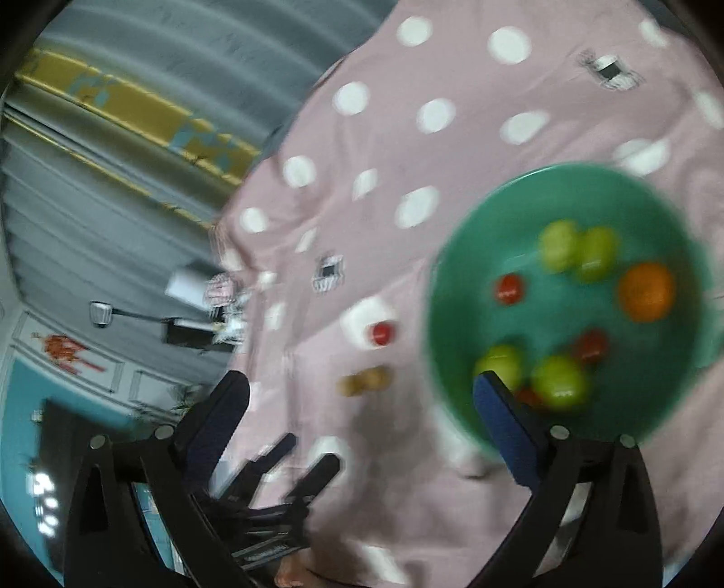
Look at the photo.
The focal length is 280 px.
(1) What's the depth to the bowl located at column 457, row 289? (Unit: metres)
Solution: 0.22 metres
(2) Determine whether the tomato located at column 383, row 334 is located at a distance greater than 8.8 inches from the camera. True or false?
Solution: true
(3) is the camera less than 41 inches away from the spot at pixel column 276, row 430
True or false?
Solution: true
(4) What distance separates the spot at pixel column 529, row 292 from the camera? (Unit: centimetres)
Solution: 21 centimetres
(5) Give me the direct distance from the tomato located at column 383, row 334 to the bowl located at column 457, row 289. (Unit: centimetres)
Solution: 12 centimetres
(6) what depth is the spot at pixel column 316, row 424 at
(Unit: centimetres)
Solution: 36 centimetres
